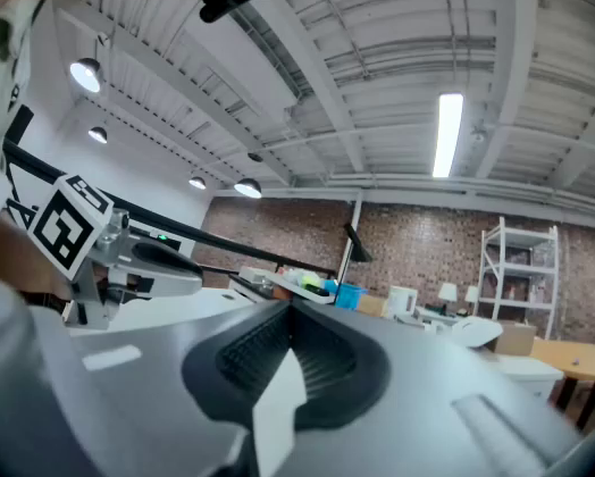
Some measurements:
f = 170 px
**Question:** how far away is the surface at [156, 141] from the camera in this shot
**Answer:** About 3.75 m.

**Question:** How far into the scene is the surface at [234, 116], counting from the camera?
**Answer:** About 2.47 m.

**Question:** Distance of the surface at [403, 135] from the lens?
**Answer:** About 1.93 m.

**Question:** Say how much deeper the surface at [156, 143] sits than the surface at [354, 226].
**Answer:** About 0.78 m.

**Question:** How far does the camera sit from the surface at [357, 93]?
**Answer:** About 1.57 m.

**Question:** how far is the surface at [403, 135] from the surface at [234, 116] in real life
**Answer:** About 2.80 m.

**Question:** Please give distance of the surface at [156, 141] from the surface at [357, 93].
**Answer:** About 5.63 m.

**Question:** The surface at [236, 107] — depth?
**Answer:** About 2.24 m.

